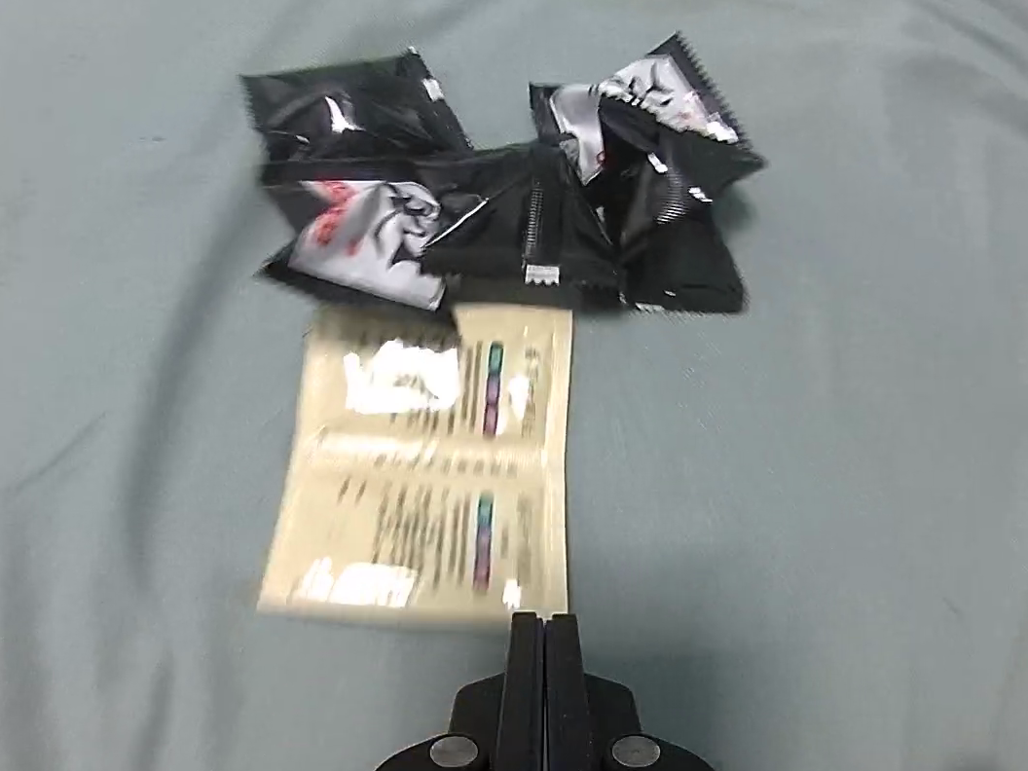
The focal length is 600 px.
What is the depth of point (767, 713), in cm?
16.4
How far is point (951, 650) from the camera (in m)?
0.174
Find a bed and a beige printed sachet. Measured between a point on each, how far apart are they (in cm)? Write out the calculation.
Bed: at (65, 396), depth: about 15.1 cm
Beige printed sachet: at (435, 484), depth: about 16.3 cm
Difference across the image: about 13.1 cm
Depth difference = 16.3 - 15.1 = 1.2 cm
Total distance = sqrt(difference across the image^2 + depth difference^2) = sqrt(13.1^2 + 1.2^2) = 13.2 cm
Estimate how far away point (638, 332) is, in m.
0.180
